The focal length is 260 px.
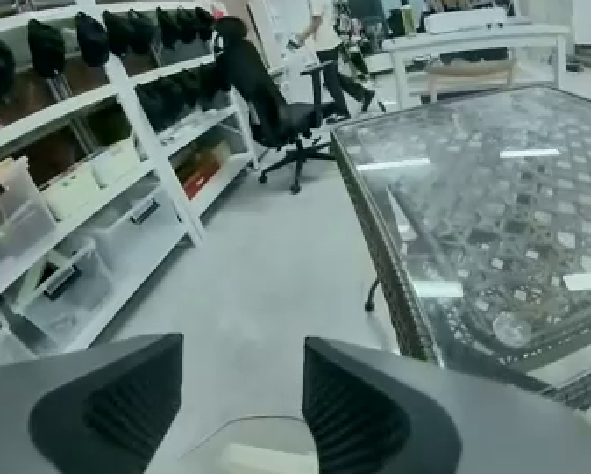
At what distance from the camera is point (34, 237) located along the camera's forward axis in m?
0.650

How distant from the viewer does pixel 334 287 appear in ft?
3.504

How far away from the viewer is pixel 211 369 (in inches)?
34.56

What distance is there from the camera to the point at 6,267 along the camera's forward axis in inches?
22.30

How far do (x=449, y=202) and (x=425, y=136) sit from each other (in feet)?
0.699

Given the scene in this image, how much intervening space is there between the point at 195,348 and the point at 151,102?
116.1 centimetres

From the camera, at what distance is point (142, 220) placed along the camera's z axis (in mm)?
1062

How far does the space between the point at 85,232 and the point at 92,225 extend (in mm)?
53

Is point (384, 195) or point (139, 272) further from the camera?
point (139, 272)

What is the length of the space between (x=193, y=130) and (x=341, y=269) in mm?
1172

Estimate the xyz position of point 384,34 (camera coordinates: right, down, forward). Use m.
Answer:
(1.788, -3.600, 4.016)

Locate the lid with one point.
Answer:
(265, 471)

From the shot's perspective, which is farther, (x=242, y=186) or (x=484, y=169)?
(x=242, y=186)

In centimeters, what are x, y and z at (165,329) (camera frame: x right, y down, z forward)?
(-56.2, 42.6, 106.3)

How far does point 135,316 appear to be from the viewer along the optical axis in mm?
1142

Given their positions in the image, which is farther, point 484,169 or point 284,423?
point 284,423

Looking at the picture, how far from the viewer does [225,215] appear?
1750mm

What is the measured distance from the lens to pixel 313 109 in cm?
160.1
